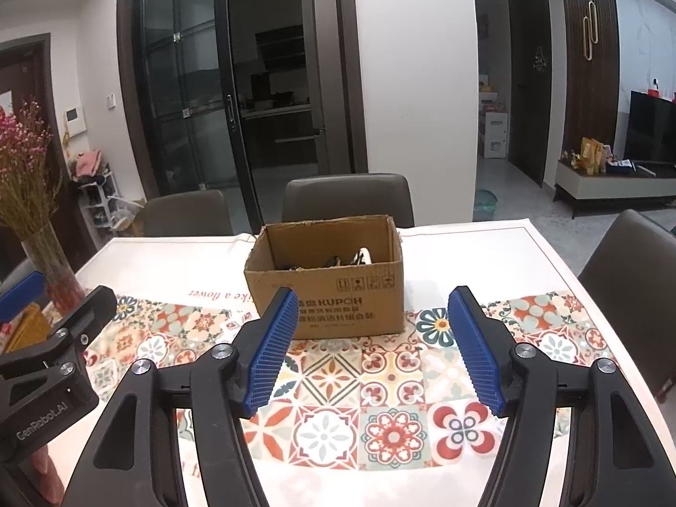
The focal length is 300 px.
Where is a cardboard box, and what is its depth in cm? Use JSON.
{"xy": [342, 302], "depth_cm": 42.2}
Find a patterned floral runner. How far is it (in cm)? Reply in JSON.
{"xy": [369, 403], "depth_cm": 35.3}
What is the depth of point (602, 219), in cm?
203.1
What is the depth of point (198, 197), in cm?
82.4
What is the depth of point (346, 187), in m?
0.835
